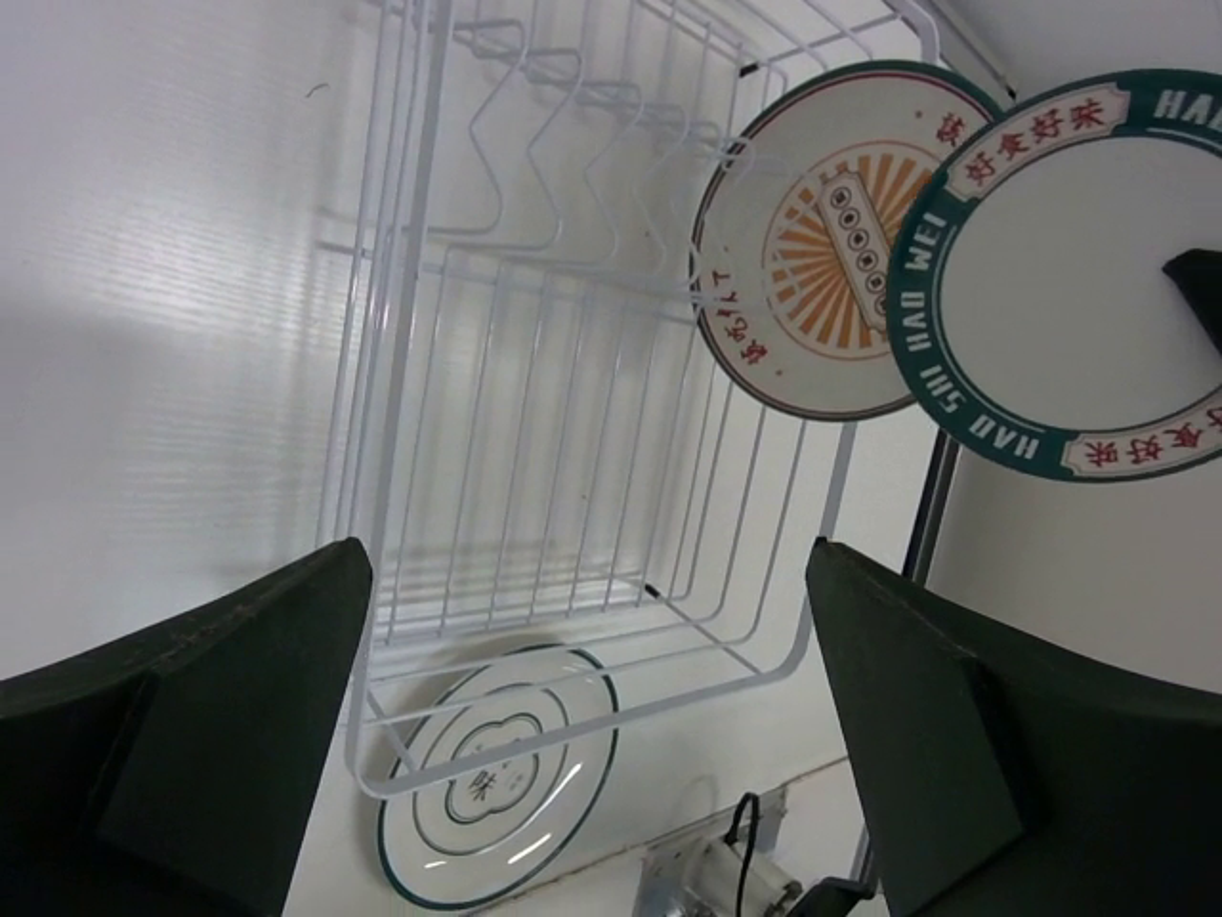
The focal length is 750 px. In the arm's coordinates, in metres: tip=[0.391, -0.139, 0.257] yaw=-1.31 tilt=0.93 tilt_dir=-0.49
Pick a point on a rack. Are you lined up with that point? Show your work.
Rack: at (554, 476)
Going straight down, the gripper lands at: (221, 406)
Error right in the picture ≈ 0.181 m
Error up in the picture ≈ -0.066 m
Picture right, in the arm's axes = (cos(yaw), sin(yaw)) = (cos(-1.31), sin(-1.31)) = (0.258, -0.966)
Picture up, in the arm's axes = (-sin(yaw), cos(yaw)) = (0.966, 0.258)
Move = error right × picture right + error up × picture up = 0.181 × (0.258, -0.966) + (-0.066) × (0.966, 0.258) = (-0.017, -0.192) m
Goal = tip + move = (0.391, -0.139) + (-0.017, -0.192) = (0.374, -0.331) m
Distance to move = √((-0.017)² + (-0.192)²) = 0.193 m
Lined up (within 0.02 m)? 0.193 ≥ 0.02, so no
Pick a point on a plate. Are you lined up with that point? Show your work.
Plate: at (1045, 342)
Going straight down, the gripper lands at: (221, 406)
Error right in the picture ≈ 0.294 m
Error up in the picture ≈ 0.022 m
Picture right, in the arm's axes = (cos(yaw), sin(yaw)) = (cos(-1.31), sin(-1.31)) = (0.258, -0.966)
Picture up, in the arm's axes = (-sin(yaw), cos(yaw)) = (0.966, 0.258)
Move = error right × picture right + error up × picture up = 0.294 × (0.258, -0.966) + 0.022 × (0.966, 0.258) = (0.097, -0.278) m
Goal = tip + move = (0.391, -0.139) + (0.097, -0.278) = (0.488, -0.417) m
Distance to move = √(0.097² + (-0.278)²) = 0.294 m
Lined up (within 0.02 m)? 0.294 ≥ 0.02, so no
